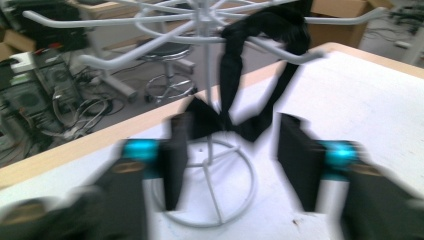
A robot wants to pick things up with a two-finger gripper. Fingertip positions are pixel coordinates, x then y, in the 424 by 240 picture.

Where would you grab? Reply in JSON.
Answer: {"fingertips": [[199, 159], [221, 157]]}

